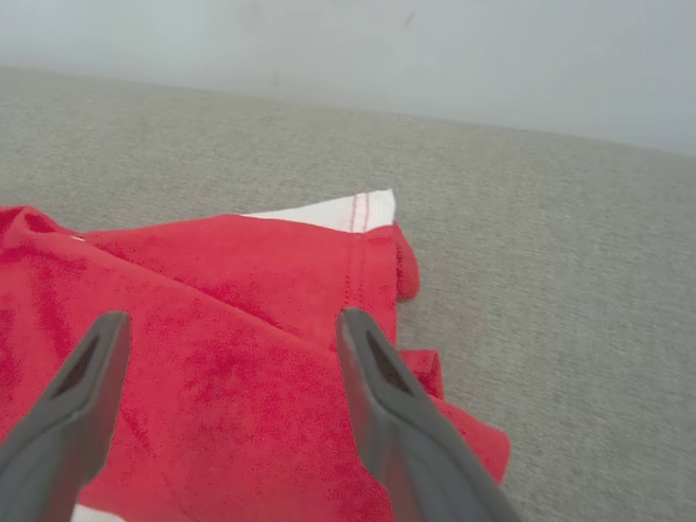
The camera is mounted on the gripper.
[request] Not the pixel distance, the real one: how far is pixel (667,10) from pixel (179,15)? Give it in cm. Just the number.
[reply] 39.5
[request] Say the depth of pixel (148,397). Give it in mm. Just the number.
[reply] 159
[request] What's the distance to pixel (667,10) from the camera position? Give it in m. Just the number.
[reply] 0.413
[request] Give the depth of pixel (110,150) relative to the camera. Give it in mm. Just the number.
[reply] 313
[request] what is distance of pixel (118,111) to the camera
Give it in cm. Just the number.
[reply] 35.7
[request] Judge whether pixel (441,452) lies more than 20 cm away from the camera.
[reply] No
